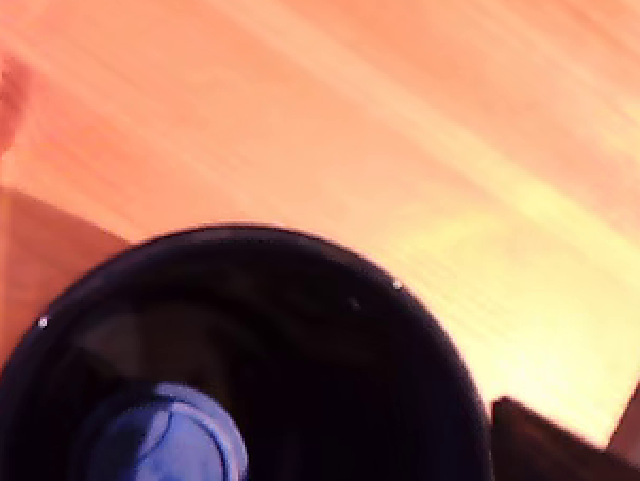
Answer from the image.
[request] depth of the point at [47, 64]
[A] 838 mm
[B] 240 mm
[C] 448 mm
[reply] [B] 240 mm
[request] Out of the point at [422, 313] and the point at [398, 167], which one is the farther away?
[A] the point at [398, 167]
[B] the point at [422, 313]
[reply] [A] the point at [398, 167]
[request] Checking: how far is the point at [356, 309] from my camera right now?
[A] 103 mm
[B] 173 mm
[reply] [B] 173 mm
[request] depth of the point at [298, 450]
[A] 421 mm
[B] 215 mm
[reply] [B] 215 mm
